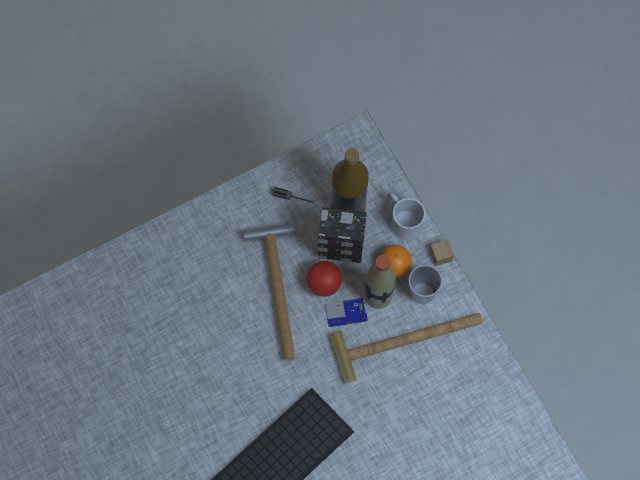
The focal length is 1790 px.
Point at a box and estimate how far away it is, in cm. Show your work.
Pixel: (341, 234)
Edges: (319, 232), (363, 237)
Apparent span = sqrt((363 - 319)**2 + (237 - 232)**2) = 44 px
Physical span ~ 9.2 cm
Depth = focal length * physical span / apparent span = 1790 * 9.2 / 44 = 374.3 cm
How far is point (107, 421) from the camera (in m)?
3.773
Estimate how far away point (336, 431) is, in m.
3.756
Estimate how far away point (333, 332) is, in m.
3.815
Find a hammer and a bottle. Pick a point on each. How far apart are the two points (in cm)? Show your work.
Hammer: pixel (394, 342), depth ~ 380.8 cm
Bottle: pixel (350, 183), depth ~ 372.9 cm
Difference in the image plane ~ 34.9 cm
Depth difference = 380.8 - 372.9 = 7.9 cm
Straight-line distance = sqrt(difference in the image plane**2 + depth difference**2) = sqrt(34.9**2 + 7.9**2) = 35.8 cm
